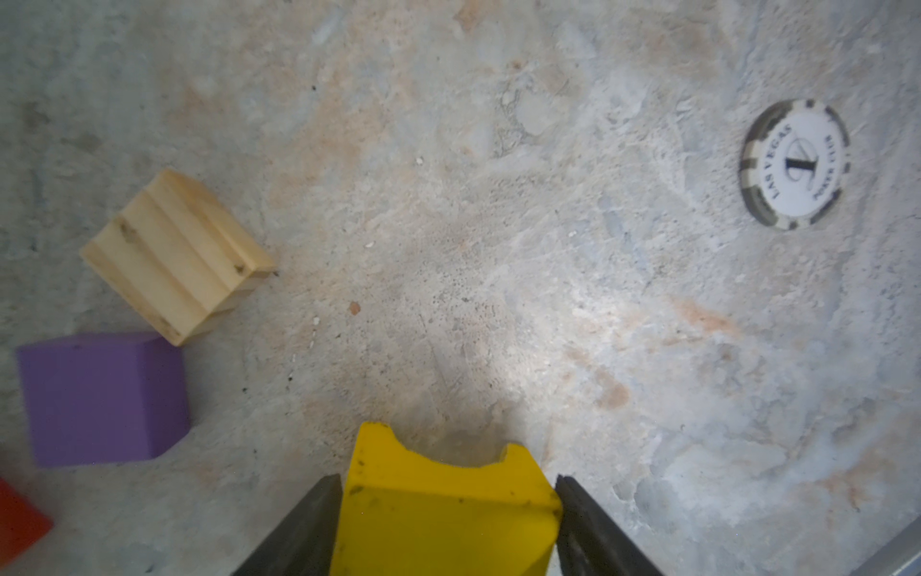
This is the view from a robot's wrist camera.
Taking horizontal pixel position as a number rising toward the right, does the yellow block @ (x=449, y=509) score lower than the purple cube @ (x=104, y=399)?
No
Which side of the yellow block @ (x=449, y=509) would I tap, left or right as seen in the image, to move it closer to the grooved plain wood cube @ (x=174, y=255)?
Right
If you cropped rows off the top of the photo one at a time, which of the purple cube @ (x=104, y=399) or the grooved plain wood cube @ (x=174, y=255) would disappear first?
The grooved plain wood cube
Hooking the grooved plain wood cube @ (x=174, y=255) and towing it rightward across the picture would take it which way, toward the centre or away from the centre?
Toward the centre
